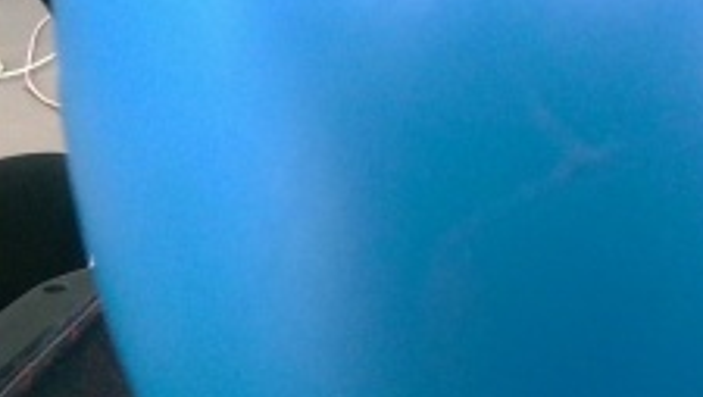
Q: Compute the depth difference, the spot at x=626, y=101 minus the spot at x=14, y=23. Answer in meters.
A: roughly -1.752 m
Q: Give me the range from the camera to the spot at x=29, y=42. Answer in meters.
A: roughly 1.716 m
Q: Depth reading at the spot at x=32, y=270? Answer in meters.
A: roughly 0.426 m
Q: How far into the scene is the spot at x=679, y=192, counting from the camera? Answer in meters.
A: roughly 0.042 m
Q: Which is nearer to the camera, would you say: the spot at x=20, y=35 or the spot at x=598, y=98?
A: the spot at x=598, y=98
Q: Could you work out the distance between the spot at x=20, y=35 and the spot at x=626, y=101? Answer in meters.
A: roughly 1.929 m
